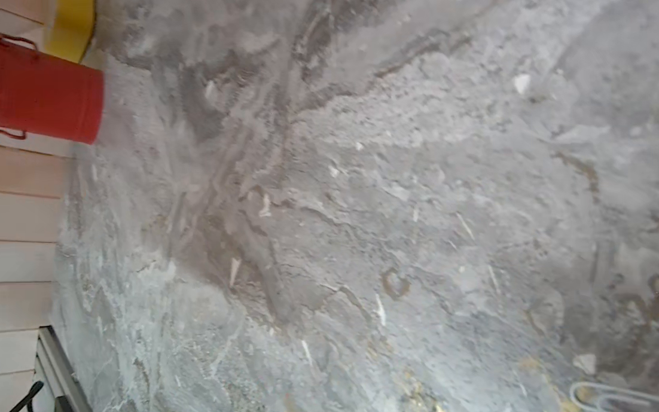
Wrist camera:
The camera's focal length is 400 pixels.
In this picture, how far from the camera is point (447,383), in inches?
5.7 inches
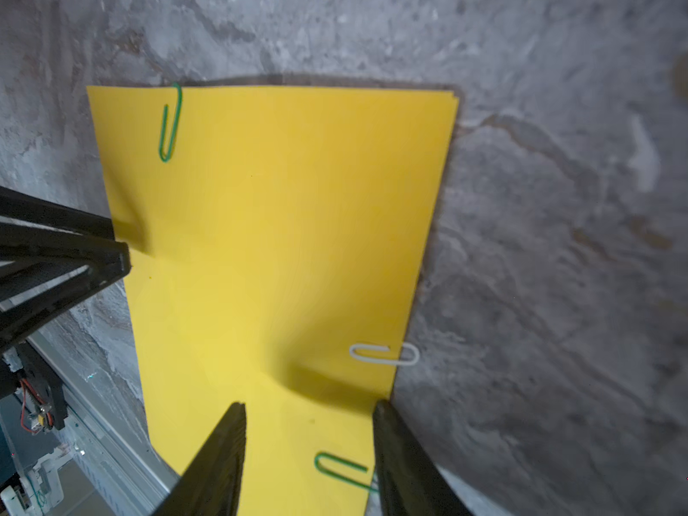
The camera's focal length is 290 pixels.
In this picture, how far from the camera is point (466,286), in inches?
3.1 inches
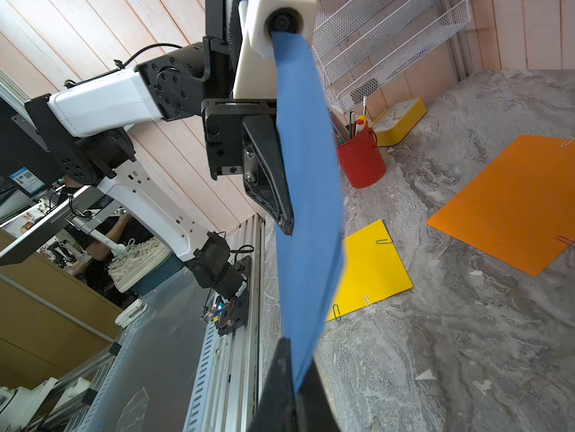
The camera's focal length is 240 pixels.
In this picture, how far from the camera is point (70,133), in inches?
13.7 inches
